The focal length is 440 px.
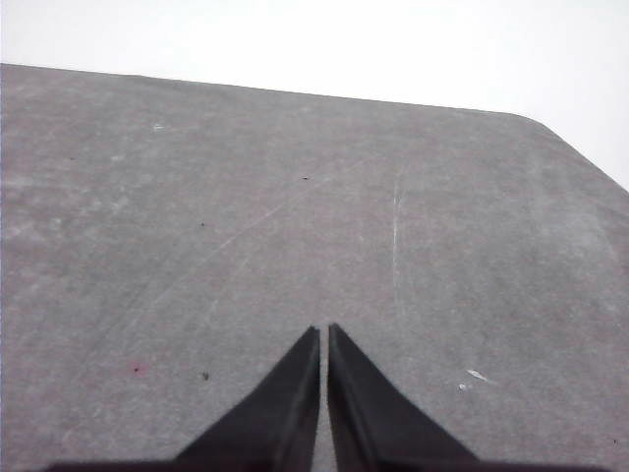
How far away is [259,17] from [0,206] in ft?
1.414

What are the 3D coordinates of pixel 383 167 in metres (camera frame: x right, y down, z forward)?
(0.068, -0.075, 0.498)

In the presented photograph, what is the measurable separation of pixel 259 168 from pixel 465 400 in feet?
0.990

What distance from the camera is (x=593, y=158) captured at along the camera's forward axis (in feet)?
2.463

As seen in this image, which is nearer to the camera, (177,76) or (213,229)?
(213,229)

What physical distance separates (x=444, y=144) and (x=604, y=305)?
30.3 centimetres

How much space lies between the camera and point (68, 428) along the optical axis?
0.689ft

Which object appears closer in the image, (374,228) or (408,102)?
(374,228)

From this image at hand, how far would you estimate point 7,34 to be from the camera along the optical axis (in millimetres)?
621

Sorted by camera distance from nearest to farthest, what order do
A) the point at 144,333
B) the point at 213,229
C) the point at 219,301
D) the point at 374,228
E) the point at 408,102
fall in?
the point at 144,333, the point at 219,301, the point at 213,229, the point at 374,228, the point at 408,102

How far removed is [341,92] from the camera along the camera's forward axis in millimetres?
691

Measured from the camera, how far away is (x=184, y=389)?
0.235 meters

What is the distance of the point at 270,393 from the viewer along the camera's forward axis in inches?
3.40

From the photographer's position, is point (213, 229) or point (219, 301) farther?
point (213, 229)

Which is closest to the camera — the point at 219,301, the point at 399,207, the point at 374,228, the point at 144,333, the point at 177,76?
the point at 144,333

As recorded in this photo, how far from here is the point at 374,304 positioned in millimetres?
307

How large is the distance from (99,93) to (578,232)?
584 millimetres

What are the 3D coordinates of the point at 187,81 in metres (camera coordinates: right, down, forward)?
(-0.204, -0.230, 0.670)

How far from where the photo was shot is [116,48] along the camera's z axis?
2.099 feet

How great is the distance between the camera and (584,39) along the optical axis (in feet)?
2.183

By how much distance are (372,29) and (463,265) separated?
43.3cm

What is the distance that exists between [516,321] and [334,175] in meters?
0.233

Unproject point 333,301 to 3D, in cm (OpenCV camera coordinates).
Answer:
(0.7, 4.6, 30.5)
